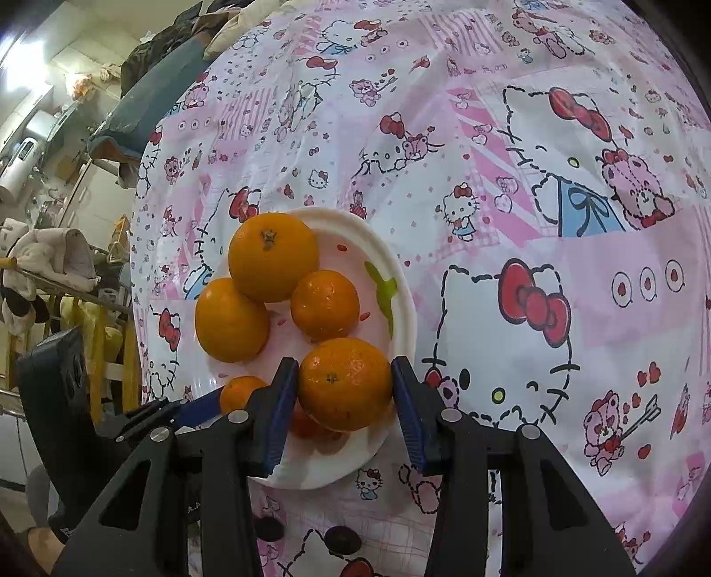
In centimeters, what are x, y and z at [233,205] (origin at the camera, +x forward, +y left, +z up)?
(26.7, 11.9, 9.7)

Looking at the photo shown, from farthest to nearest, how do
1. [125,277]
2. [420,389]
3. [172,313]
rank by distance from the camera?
1. [125,277]
2. [172,313]
3. [420,389]

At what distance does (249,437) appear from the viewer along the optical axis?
0.229 feet

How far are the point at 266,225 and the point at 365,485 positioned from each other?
0.171 m

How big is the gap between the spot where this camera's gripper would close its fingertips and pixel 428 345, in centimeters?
4.5

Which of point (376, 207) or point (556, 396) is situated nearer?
point (556, 396)

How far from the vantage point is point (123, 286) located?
1445 mm

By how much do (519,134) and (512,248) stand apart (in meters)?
0.092

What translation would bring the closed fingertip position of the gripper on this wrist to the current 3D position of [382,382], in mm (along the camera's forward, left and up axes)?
(-23, -14, 2)

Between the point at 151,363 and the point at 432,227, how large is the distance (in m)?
0.309

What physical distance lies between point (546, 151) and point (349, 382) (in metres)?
0.183

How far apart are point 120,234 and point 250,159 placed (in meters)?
1.919

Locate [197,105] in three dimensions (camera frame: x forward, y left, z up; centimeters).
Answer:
(31.8, 23.9, 31.0)

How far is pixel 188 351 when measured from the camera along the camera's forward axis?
240 mm

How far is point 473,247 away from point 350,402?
3.93 inches

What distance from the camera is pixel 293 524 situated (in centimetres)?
15.0

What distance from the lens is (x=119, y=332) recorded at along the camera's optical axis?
1.353 meters

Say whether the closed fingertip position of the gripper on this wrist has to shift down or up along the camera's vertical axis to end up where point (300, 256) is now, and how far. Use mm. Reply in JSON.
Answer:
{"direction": "up", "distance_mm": 61}

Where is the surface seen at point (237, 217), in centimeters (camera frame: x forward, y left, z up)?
(25.9, 11.0, 8.1)

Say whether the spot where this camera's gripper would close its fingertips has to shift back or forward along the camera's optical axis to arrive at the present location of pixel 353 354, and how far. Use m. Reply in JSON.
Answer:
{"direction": "back", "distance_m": 0.019}

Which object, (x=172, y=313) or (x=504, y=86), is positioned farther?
(x=172, y=313)

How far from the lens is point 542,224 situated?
0.117 m

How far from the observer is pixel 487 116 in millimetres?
150

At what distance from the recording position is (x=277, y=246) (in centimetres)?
16.0

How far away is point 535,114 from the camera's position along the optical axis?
0.420ft

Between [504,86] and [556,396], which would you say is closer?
[556,396]

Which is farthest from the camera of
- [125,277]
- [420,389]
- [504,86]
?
[125,277]
